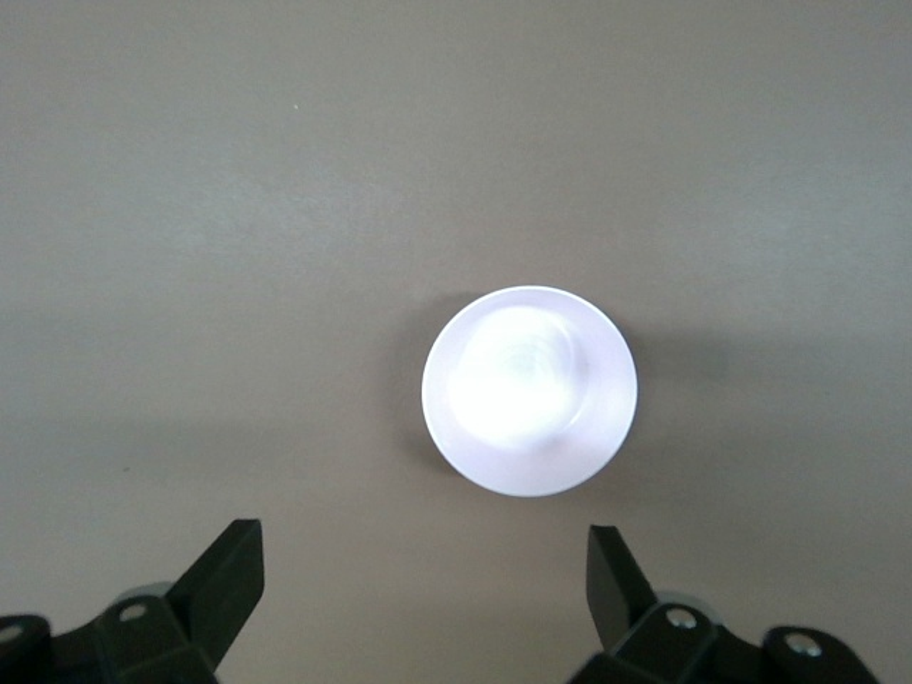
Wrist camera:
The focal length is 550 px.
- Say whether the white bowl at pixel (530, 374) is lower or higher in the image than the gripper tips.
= higher
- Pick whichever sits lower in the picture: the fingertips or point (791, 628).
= point (791, 628)
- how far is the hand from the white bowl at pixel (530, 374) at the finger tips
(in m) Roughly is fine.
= 0.20
